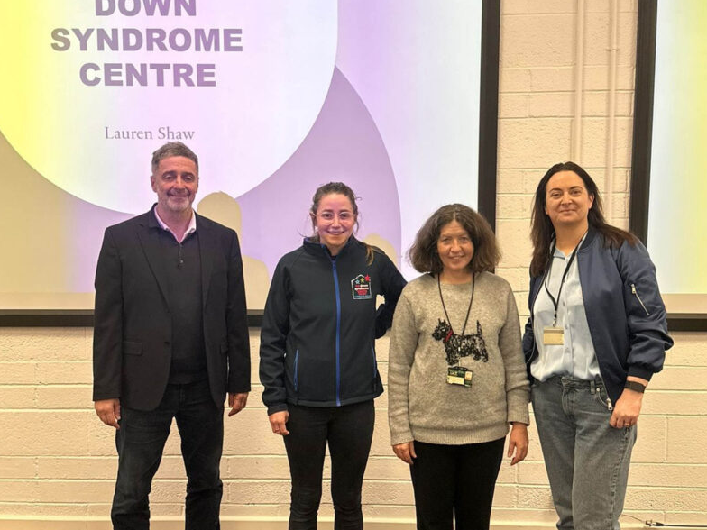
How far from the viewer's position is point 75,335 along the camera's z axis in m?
2.57

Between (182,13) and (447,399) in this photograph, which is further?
(182,13)

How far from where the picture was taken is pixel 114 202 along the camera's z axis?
8.35 feet

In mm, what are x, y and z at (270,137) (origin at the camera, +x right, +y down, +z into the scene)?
(-333, -514, 2524)

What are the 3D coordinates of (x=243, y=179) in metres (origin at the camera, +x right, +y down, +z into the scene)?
(-0.45, -0.34, 2.53)

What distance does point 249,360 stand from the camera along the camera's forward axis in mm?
2105

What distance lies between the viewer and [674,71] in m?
2.43

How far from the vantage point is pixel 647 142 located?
7.96 ft

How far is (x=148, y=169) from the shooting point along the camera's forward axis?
8.33ft

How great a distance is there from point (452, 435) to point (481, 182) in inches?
43.0

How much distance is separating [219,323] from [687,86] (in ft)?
6.56

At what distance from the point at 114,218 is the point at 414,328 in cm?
140

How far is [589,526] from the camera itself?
1801 mm

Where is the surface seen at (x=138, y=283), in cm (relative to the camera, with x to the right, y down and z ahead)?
(-69, 6, 198)

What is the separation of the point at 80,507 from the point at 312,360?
1.49 meters

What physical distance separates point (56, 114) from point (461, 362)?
1.90 meters

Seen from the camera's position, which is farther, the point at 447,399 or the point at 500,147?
the point at 500,147

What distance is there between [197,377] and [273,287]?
415 millimetres

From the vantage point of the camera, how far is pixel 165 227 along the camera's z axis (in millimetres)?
2025

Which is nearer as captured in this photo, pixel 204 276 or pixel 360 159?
pixel 204 276

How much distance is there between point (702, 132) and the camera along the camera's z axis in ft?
8.01
